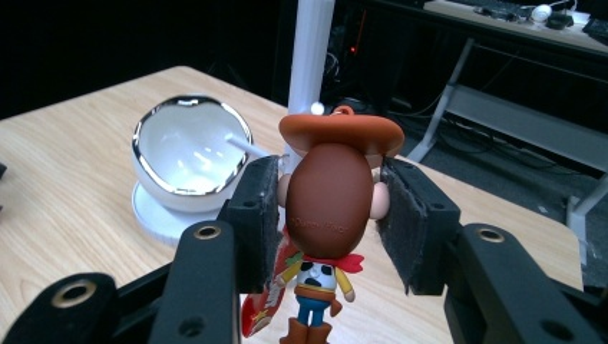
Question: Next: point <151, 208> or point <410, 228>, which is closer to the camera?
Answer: point <410, 228>

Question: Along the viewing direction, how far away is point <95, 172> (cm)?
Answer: 42.2

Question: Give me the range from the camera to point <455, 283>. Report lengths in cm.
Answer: 7.1

